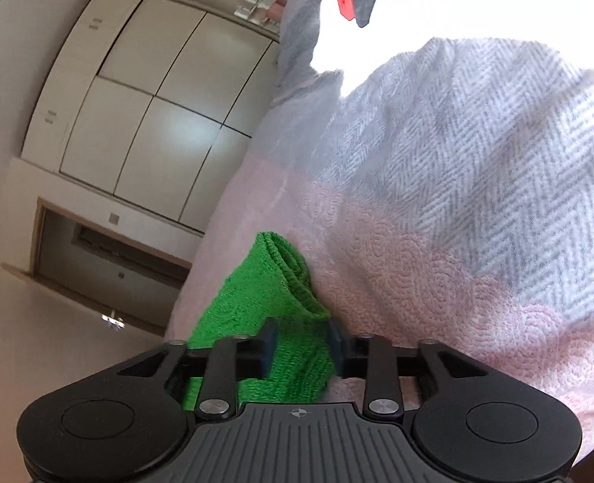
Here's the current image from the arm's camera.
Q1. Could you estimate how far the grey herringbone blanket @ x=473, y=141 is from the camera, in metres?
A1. 0.12m.

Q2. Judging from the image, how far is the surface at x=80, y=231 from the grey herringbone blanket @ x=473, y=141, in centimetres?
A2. 394cm.

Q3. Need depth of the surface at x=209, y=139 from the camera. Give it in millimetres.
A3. 2110mm.

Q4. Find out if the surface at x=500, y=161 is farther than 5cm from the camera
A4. Yep.

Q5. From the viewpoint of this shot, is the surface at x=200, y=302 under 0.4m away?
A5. Nope.

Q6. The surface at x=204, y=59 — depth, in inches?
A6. 74in.

